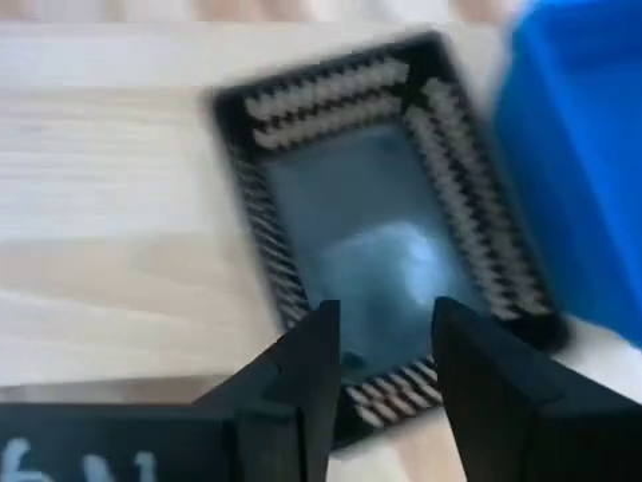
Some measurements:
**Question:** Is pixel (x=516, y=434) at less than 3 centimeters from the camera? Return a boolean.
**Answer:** False

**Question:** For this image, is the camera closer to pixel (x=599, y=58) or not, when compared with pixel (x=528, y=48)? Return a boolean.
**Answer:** False

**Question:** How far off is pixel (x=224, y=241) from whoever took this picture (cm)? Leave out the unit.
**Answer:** 23

